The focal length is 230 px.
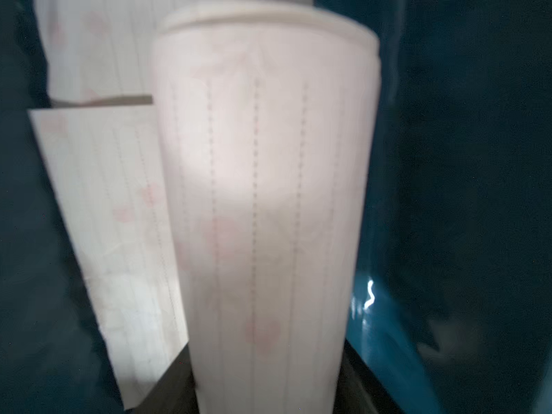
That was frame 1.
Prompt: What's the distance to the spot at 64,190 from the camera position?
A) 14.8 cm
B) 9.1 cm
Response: B)

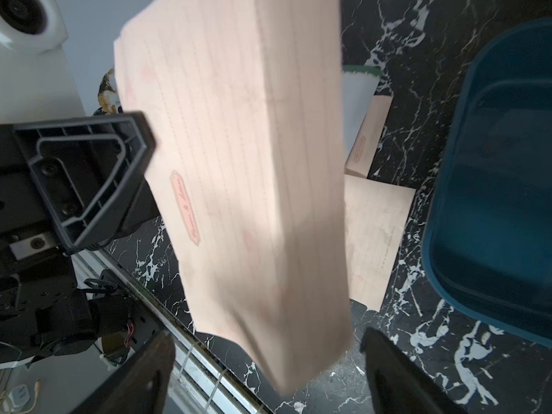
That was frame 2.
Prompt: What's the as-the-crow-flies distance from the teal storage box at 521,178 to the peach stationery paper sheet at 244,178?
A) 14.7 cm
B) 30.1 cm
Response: B)

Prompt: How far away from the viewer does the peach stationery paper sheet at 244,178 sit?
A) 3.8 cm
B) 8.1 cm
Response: B)

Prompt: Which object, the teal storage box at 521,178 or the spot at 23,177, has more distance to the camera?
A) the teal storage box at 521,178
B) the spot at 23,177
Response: A)

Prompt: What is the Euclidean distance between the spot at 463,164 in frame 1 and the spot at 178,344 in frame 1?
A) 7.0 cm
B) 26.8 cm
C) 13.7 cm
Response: C)

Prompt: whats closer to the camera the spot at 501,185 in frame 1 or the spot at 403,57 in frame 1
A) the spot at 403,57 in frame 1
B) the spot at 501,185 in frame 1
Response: B)

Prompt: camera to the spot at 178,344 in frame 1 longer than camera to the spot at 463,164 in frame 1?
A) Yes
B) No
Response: A)

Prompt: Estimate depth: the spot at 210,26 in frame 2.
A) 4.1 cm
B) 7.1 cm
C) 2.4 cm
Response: B)

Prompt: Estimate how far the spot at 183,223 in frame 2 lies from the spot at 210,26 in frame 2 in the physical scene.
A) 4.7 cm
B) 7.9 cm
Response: B)

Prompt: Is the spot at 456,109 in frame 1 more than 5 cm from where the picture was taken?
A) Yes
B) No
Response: A)

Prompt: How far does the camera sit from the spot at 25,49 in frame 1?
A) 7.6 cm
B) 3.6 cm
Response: A)

